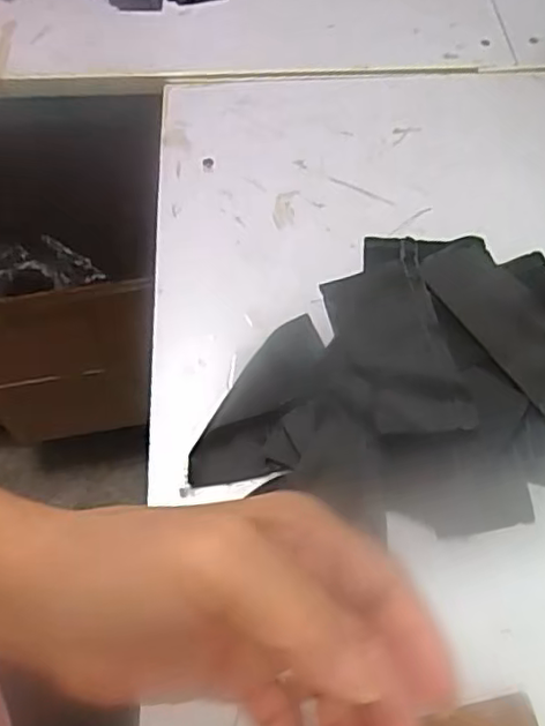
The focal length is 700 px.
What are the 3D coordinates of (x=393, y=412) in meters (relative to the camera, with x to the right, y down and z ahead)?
(0.067, 0.026, 0.374)

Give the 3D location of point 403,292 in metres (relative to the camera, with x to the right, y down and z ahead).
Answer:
(0.080, -0.043, 0.412)

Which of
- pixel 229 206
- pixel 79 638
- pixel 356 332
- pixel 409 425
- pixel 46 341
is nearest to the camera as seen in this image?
pixel 79 638

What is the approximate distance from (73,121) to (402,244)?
0.37 meters

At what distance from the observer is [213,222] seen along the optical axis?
489 mm

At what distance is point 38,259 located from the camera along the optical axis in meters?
0.89

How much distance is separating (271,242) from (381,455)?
0.591 ft

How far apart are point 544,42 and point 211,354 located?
0.44 meters

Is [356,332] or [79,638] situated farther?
[356,332]

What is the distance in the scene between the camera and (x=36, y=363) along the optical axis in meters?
0.89

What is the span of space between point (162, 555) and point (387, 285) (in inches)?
10.61

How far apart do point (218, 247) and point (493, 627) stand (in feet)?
0.95

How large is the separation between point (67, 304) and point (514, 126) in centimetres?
54.1

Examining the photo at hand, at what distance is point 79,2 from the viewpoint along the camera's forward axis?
0.66 m

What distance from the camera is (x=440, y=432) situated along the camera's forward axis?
0.37 metres

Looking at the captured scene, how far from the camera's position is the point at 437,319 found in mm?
407

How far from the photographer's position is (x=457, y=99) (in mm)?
562

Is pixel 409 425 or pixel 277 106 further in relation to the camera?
pixel 277 106

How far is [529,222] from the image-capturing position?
0.47 m

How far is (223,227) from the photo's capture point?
1.596 feet

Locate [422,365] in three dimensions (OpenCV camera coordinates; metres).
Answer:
(0.087, 0.001, 0.392)

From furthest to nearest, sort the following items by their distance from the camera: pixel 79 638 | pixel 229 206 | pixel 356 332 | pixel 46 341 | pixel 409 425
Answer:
1. pixel 46 341
2. pixel 229 206
3. pixel 356 332
4. pixel 409 425
5. pixel 79 638

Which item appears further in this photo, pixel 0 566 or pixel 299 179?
pixel 299 179
